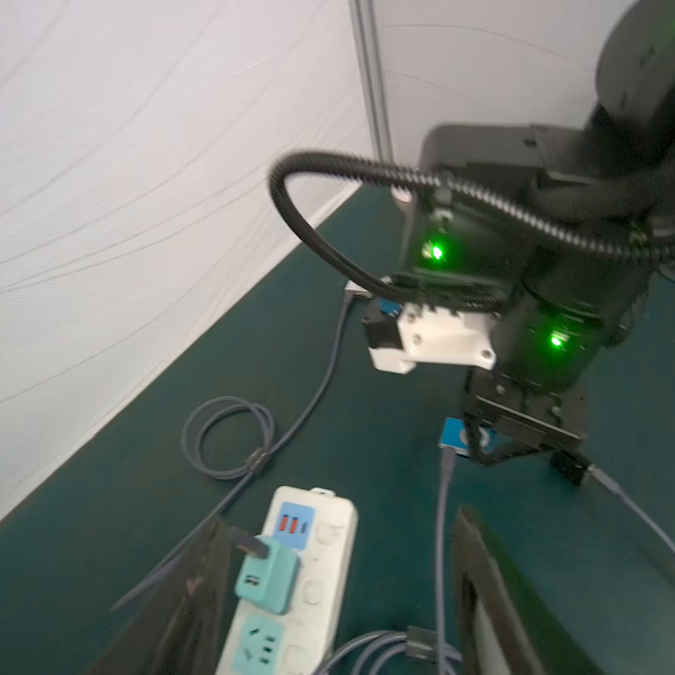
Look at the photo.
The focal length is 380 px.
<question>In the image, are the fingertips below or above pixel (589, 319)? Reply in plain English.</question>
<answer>In the image, the fingertips are below pixel (589, 319).</answer>
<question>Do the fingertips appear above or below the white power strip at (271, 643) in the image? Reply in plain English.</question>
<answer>In the image, the fingertips are above the white power strip at (271, 643).</answer>
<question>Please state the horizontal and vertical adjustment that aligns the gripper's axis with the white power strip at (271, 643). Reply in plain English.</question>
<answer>Shift 40 mm to the left and 243 mm down.</answer>
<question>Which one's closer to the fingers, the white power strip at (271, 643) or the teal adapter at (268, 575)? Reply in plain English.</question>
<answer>That's the teal adapter.</answer>
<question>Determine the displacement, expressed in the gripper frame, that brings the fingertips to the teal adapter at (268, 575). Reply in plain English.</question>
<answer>The fingertips will meet the teal adapter at (268, 575) after a gripper-frame move of 41 mm to the left, 187 mm down and 106 mm forward.</answer>
